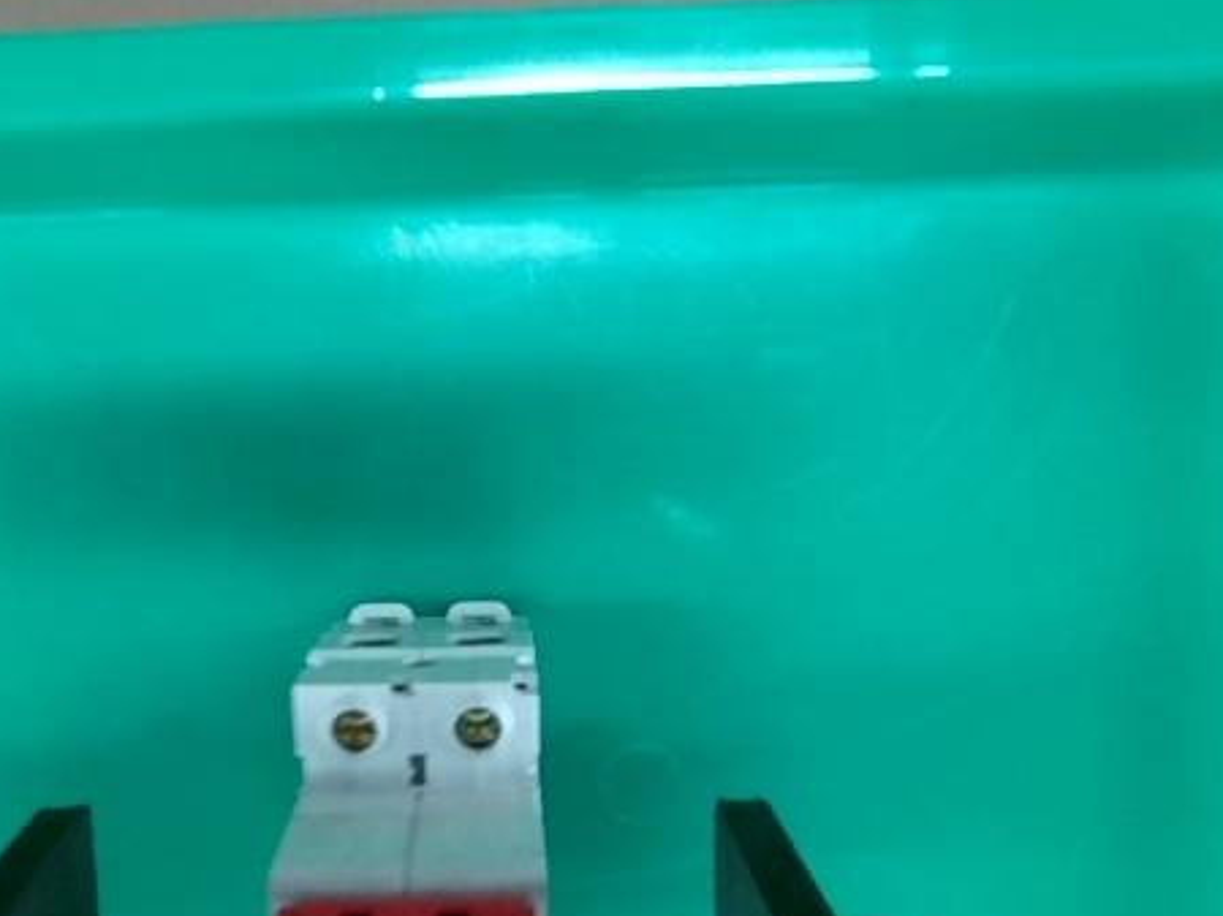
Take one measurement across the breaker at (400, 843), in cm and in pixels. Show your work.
True size ≈ 3.5 cm
Edge pixels: (281, 843), (544, 843)
Size in the image = 544 − 281 = 263 px
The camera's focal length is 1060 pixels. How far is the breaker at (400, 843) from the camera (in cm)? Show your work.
Distance from the camera = focal length × true size / size in the image = 1060 × 3.5 / 263 = 14.1 cm
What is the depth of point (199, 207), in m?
0.183
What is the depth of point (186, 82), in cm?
15.0
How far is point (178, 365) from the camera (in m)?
0.187
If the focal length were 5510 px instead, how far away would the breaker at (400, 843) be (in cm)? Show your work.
Distance from the camera = focal length × true size / size in the image = 5510 × 3.5 / 263 = 73.3 cm
